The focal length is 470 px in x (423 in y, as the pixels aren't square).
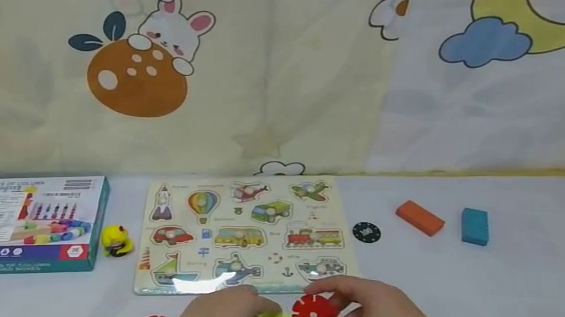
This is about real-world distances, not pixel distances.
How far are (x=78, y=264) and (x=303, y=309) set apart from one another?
304mm

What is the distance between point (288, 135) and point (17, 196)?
41.7cm

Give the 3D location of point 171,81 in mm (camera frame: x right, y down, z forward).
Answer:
(-144, -112, 594)

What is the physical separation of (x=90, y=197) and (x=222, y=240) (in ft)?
0.685

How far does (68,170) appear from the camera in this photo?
0.709m

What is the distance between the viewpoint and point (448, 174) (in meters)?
0.812

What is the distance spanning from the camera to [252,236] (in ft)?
2.171

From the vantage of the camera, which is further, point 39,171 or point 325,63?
point 39,171

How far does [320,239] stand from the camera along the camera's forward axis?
0.670 m

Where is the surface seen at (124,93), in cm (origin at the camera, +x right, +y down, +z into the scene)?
(-21.2, -9.8, 60.7)

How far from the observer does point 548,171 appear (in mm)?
816

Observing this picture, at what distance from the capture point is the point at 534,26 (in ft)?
2.034

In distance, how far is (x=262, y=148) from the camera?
71.3cm

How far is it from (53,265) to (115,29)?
34.9cm

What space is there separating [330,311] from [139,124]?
376mm

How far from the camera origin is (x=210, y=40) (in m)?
0.550

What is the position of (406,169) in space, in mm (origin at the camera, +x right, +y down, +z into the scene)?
(195, 20, 791)

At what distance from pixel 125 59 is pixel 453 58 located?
42.0 cm

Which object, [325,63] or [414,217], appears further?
[414,217]

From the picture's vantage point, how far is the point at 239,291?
1.743ft
